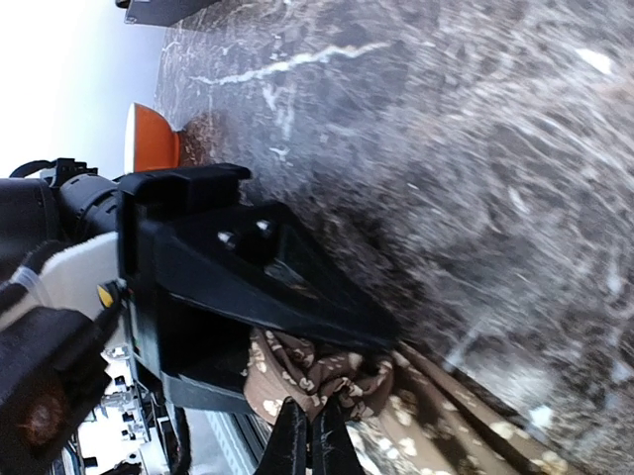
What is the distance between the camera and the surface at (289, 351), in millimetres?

97 millimetres

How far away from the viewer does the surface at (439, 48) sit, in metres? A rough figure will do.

0.09 metres

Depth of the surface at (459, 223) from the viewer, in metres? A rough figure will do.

0.09 metres

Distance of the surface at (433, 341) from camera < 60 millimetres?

no

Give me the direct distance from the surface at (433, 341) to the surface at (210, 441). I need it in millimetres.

354 millimetres

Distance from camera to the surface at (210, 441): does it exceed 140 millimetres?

yes

